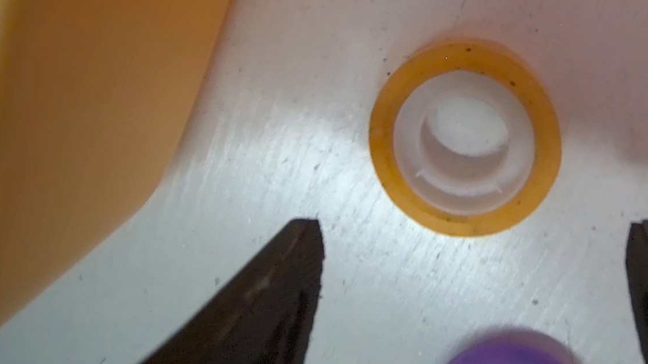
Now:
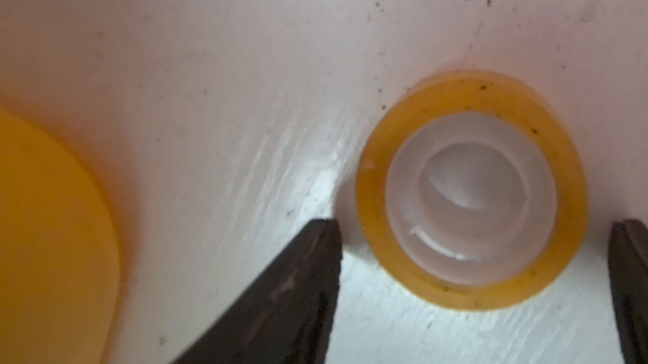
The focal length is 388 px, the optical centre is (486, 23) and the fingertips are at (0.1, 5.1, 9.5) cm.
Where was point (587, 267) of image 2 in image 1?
[567, 197]
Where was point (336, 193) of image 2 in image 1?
[354, 148]
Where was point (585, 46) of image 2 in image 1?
[553, 11]
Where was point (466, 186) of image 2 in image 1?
[460, 133]
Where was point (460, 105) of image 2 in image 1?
[451, 66]
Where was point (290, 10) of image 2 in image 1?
out of view
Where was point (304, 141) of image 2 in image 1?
[324, 106]
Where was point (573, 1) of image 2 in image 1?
out of view
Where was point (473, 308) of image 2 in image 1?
[472, 234]
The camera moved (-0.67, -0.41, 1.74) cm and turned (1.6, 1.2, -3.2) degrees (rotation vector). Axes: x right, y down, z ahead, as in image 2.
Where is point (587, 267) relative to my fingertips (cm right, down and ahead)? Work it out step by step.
Match in image 1: (567, 197)
Lens distortion: small
With the camera's turn undone = (567, 197) rotated by (-1.6, -1.2, 3.2) degrees = (549, 214)
Disparity in y = 214 - 267 = -53 px
Pixels from centre = 214 - 23 = 191 px
Depth = (focal length * move down - pixels from centre * move ahead) / disparity = (388 * (-0.41) - 191 * 1.74) / (-53) = (-159.08 - 332.34) / (-53) = -491.42 / (-53) = 9.3 cm
Right of the camera ≈ 2.4 cm
Down from the camera ≈ 5.5 cm
From the fingertips = (right, down, depth) - fingertips = (2.4, 5.5, 9.3) - (0.1, 5.1, 9.5) = (2.3, 0.4, -0.2) cm
Would the fingertips close on that exact spot? maybe
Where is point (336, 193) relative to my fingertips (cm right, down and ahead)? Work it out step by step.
Match in image 1: (354, 148)
Lens distortion: small
With the camera's turn undone = (354, 148) rotated by (-1.6, -1.2, 3.2) degrees = (336, 153)
Disparity in y = 153 - 193 = -40 px
Pixels from centre = 153 - 23 = 130 px
Depth = (focal length * move down - pixels from centre * move ahead) / disparity = (388 * (-0.41) - 130 * 1.74) / (-40) = (-159.08 - 226.2) / (-40) = -385.28 / (-40) = 9.6 cm
Right of the camera ≈ -3.7 cm
Down from the camera ≈ 3.9 cm
From the fingertips = (right, down, depth) - fingertips = (-3.7, 3.9, 9.6) - (0.1, 5.1, 9.5) = (-3.8, -1.2, 0.1) cm
Would the fingertips close on that exact spot? maybe
